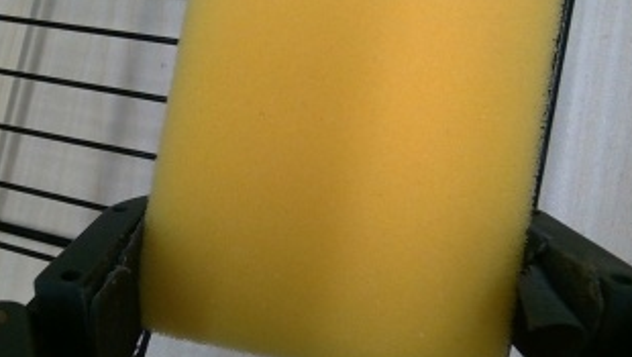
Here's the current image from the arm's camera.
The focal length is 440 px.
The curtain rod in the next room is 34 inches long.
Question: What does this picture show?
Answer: A yellow foam sponge sits between two black gripper fingers, with a black wire rack and a pale surface behind it.

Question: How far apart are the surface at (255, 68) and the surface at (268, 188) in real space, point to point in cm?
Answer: 2

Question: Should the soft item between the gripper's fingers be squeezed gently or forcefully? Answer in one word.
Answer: Gently

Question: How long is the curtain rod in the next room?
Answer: The curtain rod is 34 inches long.

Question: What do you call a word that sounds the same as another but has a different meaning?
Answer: It is called a homophone.

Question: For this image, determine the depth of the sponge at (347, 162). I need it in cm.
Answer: 8

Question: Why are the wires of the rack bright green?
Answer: The rack's wires are black, not bright green.

